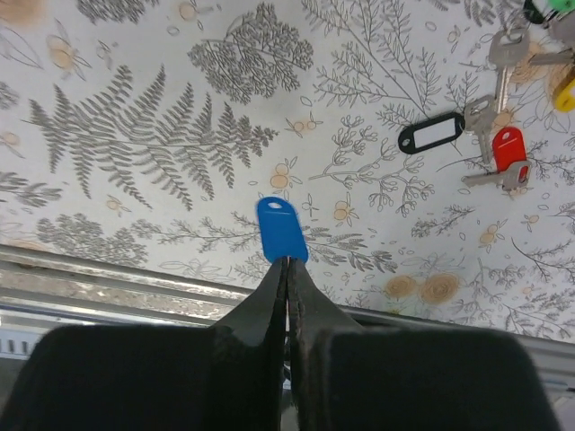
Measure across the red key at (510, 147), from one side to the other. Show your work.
True size ≈ 2.4 cm
Edge pixels: (493, 151), (524, 145)
Size in pixels = √((524 - 493)² + (151 - 145)²) = 32 px
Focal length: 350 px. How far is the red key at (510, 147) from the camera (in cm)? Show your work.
Distance = focal length · true size / size in pixels = 350 · 2.4 / 32 = 26.2 cm
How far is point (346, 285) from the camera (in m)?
0.324
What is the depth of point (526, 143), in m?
0.266
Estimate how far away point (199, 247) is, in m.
0.287
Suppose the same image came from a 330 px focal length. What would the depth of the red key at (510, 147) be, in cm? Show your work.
Distance = focal length · true size / size in pixels = 330 · 2.4 / 32 = 24.8 cm
